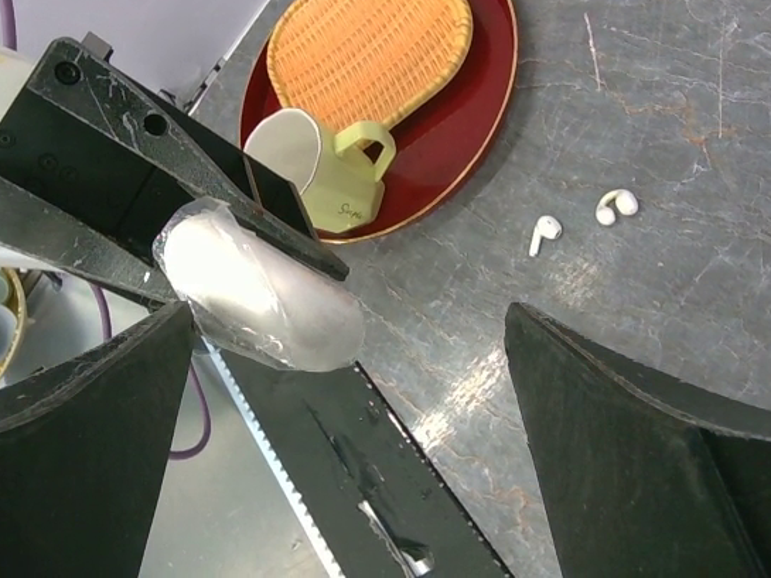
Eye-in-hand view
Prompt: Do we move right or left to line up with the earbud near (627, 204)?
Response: right

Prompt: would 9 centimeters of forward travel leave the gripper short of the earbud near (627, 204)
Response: yes

